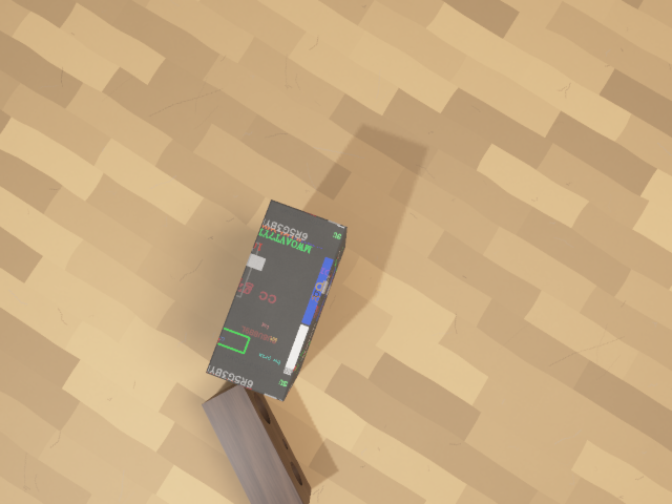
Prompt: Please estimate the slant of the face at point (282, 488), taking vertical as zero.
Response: about 90 deg

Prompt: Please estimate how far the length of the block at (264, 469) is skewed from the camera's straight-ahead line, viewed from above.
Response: about 23 deg

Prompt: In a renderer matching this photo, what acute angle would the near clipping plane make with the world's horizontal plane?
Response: about 5 deg

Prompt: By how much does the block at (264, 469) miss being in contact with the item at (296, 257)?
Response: about 1.1 cm

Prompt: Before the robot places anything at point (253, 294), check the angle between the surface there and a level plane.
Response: about 0 deg

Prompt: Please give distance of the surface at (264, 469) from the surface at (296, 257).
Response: about 14.2 cm

